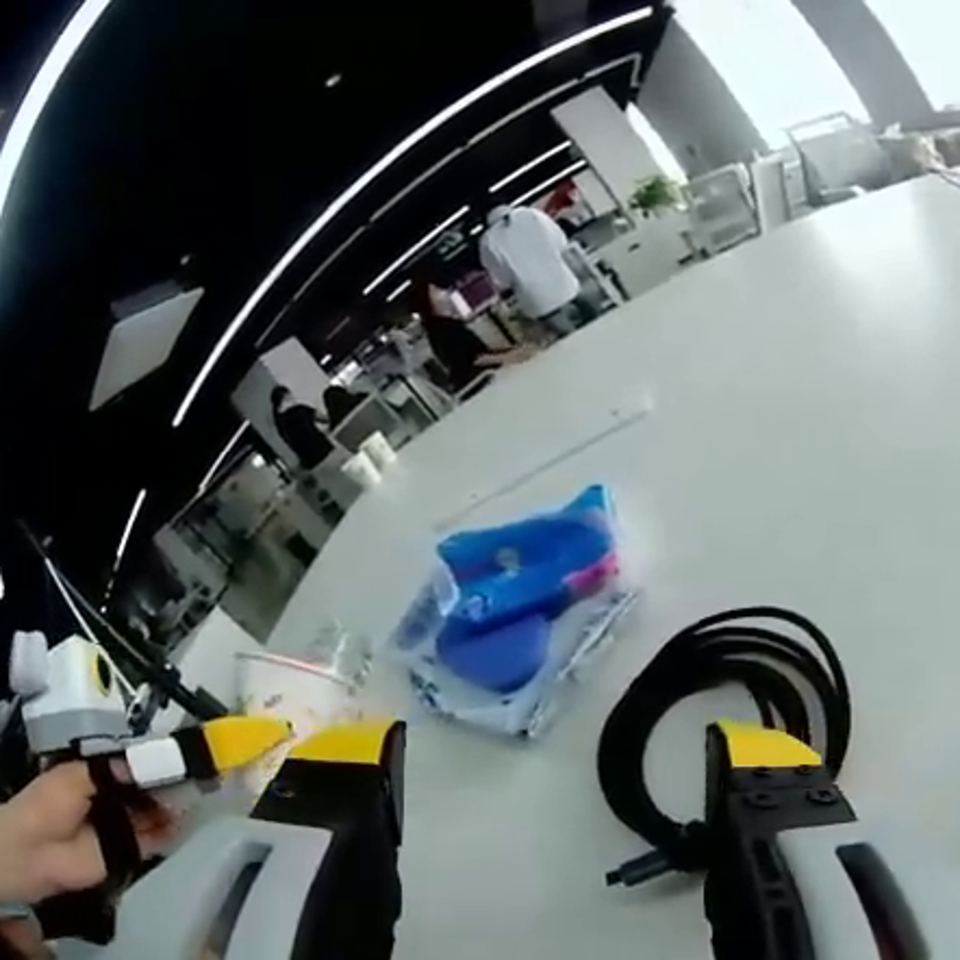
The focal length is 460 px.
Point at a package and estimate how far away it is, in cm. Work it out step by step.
Location: (522, 598)
Endpoints: (445, 713), (592, 487)
Span in pixels = sqrt((592 - 445)^2 + (713 - 487)^2) = 270 px
True span ≈ 18.2 cm
Depth = focal length * true span / span in pixels = 460 * 18.2 / 270 = 31.0 cm
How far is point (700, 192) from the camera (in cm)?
232.8
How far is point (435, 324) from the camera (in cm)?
260.0
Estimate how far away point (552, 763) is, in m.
0.212
